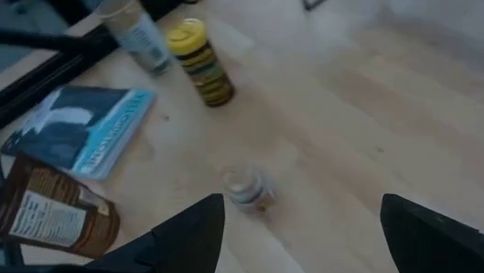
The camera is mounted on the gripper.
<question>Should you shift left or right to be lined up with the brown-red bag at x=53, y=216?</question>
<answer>Left</answer>
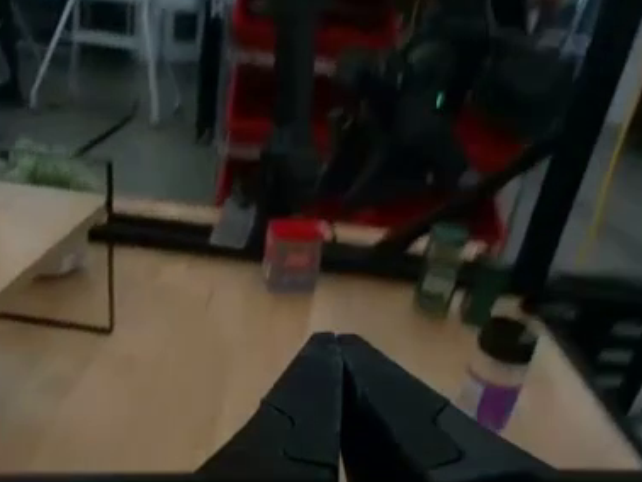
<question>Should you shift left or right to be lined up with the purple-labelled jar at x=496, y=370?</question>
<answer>Right</answer>
